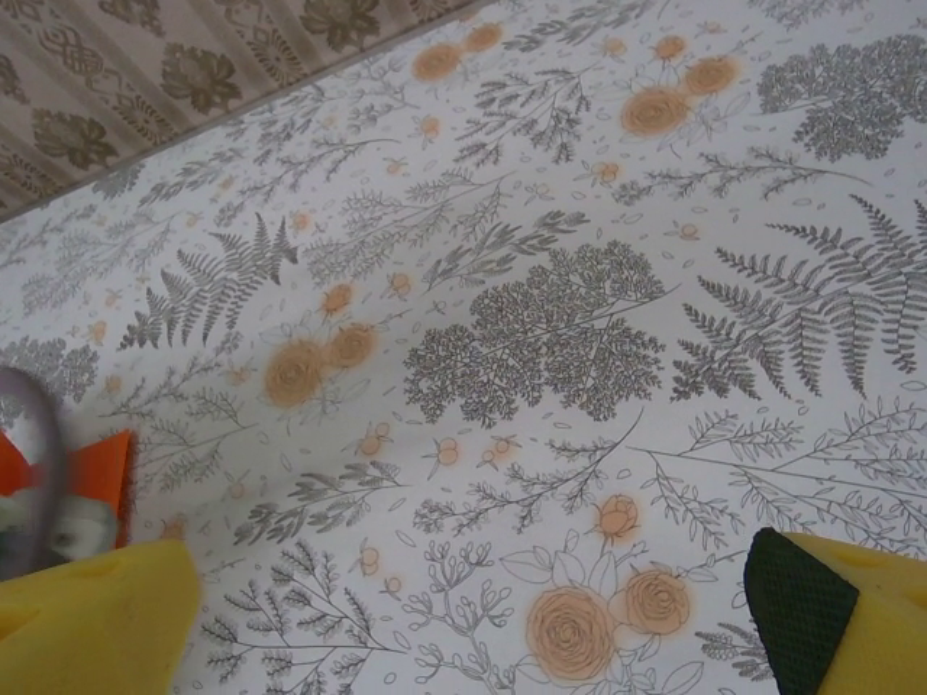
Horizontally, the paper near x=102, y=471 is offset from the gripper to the left.
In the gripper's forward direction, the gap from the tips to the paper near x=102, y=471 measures twenty-three centimetres.
